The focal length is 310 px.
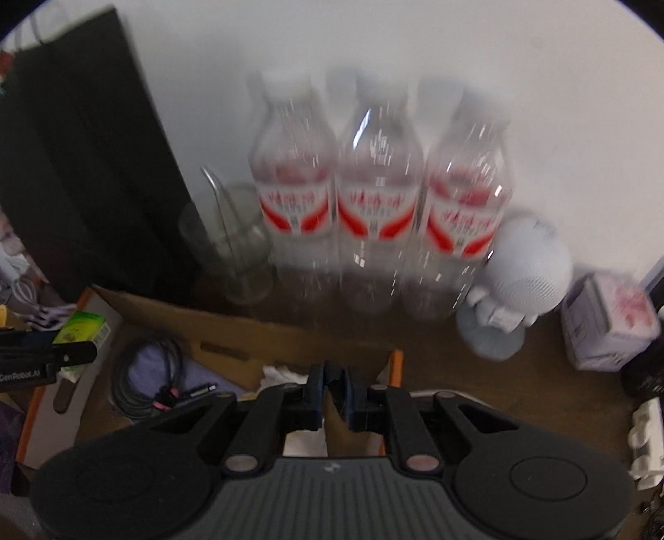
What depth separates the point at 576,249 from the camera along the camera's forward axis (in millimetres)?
237

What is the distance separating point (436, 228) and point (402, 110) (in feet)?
0.286

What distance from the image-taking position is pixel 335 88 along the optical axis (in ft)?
0.600

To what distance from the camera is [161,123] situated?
23.2 centimetres

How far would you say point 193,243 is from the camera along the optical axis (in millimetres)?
289

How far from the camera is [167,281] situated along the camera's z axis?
30.8 cm

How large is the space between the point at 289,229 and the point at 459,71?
0.573 ft

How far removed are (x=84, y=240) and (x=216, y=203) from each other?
14.0 cm

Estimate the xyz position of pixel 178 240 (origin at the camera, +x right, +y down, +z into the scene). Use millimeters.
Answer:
(-177, -67, 314)

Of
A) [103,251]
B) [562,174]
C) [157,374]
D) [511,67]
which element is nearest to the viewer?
[511,67]

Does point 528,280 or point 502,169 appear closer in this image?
point 502,169

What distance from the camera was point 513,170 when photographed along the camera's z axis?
0.198 metres

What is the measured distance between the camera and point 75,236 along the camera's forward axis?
0.201 meters

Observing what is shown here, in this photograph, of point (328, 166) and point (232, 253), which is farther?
point (232, 253)

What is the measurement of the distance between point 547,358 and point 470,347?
10.1 centimetres

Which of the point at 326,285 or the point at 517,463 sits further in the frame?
the point at 326,285

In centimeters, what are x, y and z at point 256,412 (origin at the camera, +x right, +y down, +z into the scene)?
(-2.1, 3.0, 7.7)

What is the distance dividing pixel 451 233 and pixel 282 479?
0.652 feet

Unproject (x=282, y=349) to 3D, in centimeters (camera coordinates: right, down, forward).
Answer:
(-4.4, 4.2, 25.7)

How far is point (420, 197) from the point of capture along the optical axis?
0.210 meters

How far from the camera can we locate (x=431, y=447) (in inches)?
2.42

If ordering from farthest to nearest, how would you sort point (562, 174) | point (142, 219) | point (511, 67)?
point (142, 219)
point (562, 174)
point (511, 67)

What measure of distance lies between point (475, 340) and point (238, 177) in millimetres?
288
